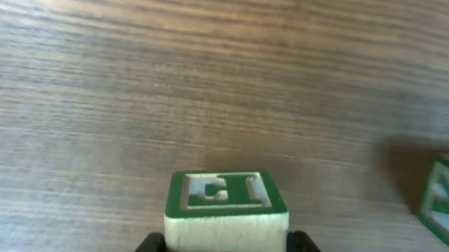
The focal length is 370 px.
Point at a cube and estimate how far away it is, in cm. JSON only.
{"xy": [225, 211], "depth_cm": 8.8}
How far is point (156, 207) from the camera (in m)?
0.139
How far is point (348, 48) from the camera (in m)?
0.130
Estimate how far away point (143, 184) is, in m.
0.137
